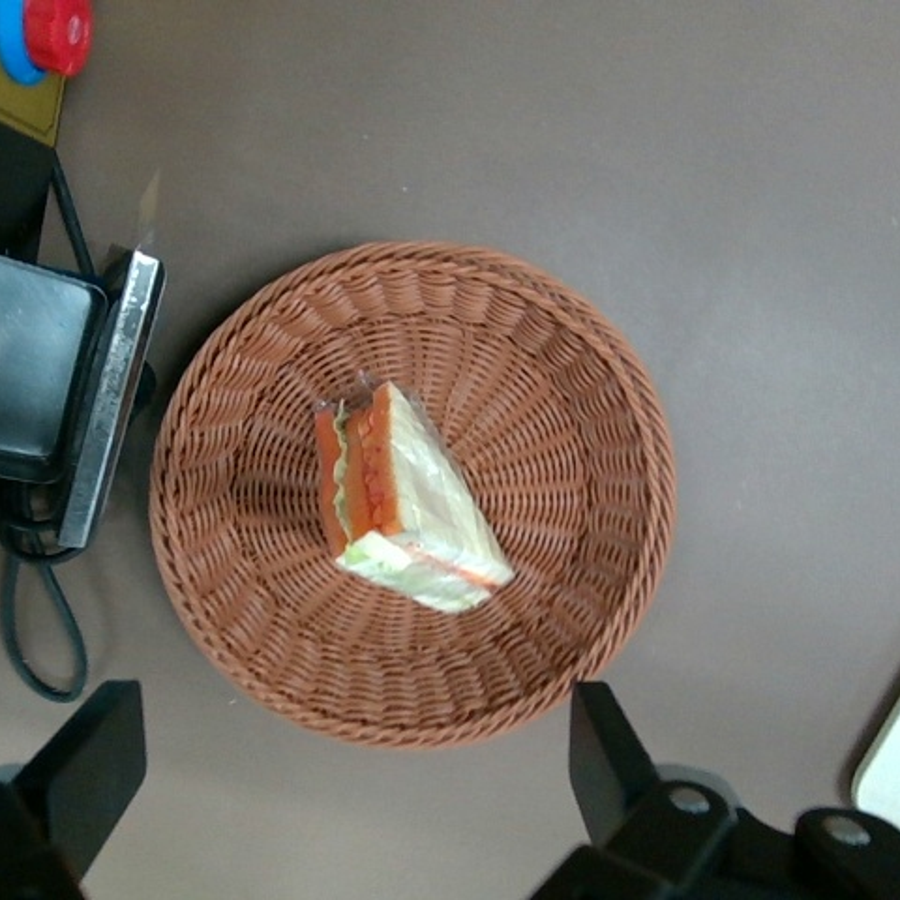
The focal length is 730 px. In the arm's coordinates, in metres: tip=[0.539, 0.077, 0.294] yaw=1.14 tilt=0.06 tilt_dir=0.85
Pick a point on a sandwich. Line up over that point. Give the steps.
Sandwich: pixel (404, 495)
Where the gripper would land: (366, 501)
Gap right in the image ≈ 0.017 m
Gap up in the image ≈ 0.003 m
Image right, in the arm's axes = (cos(yaw), sin(yaw)) = (cos(1.14), sin(1.14)) = (0.418, 0.909)
Image up, in the arm's axes = (-sin(yaw), cos(yaw)) = (-0.909, 0.418)
Move = gap right × image right + gap up × image up = 0.017 × (0.418, 0.909) + 0.003 × (-0.909, 0.418) = (0.004, 0.017) m
New position = tip + move = (0.539, 0.077) + (0.004, 0.017) = (0.543, 0.094) m
Distance to move = √(0.004² + 0.017²) = 0.017 m
Lined up before moving (within 0.02 m)? 0.017 < 0.02, so yes
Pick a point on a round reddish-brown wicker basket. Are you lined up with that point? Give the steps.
Round reddish-brown wicker basket: pixel (563, 430)
Where the gripper would land: (366, 501)
Gap right in the image ≈ 0.118 m
Gap up in the image ≈ 0.018 m
Image right, in the arm's axes = (cos(yaw), sin(yaw)) = (cos(1.14), sin(1.14)) = (0.418, 0.909)
Image up, in the arm's axes = (-sin(yaw), cos(yaw)) = (-0.909, 0.418)
Move = gap right × image right + gap up × image up = 0.118 × (0.418, 0.909) + 0.018 × (-0.909, 0.418) = (0.033, 0.115) m
New position = tip + move = (0.539, 0.077) + (0.033, 0.115) = (0.572, 0.192) m
Distance to move = √(0.033² + 0.115²) = 0.120 m
Lined up (within 0.02 m)? 0.120 ≥ 0.02, so no
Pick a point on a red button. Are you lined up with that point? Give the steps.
Red button: pixel (38, 29)
Where the gripper would land: (366, 501)
Gap right in the image ≈ -0.140 m
Gap up in the image ≈ 0.211 m
Image right, in the arm's axes = (cos(yaw), sin(yaw)) = (cos(1.14), sin(1.14)) = (0.418, 0.909)
Image up, in the arm's axes = (-sin(yaw), cos(yaw)) = (-0.909, 0.418)
Move = gap right × image right + gap up × image up = -0.140 × (0.418, 0.909) + 0.211 × (-0.909, 0.418) = (-0.250, -0.039) m
New position = tip + move = (0.539, 0.077) + (-0.250, -0.039) = (0.289, 0.038) m
Distance to move = √((-0.250)² + (-0.039)²) = 0.253 m
Lined up (within 0.02 m)? 0.253 ≥ 0.02, so no
